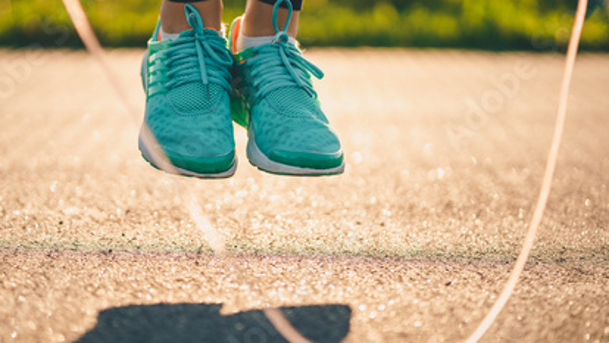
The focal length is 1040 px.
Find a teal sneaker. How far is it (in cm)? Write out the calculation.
Location: (281, 106)
Endpoints: (240, 18), (308, 174)
Apparent size = √((308 - 240)² + (174 - 18)²) = 170 px
Actual size ≈ 17.4 cm
Depth = focal length · actual size / apparent size = 1040 · 17.4 / 170 = 106.4 cm
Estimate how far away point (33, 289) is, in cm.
87.3
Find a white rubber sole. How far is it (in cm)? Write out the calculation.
Location: (181, 170)
Endpoints: (140, 152), (231, 175)
Apparent size = √((231 - 140)² + (175 - 152)²) = 94 px
Actual size ≈ 9.3 cm
Depth = focal length · actual size / apparent size = 1040 · 9.3 / 94 = 102.9 cm
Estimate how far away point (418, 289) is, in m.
0.886
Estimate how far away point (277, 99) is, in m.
1.066
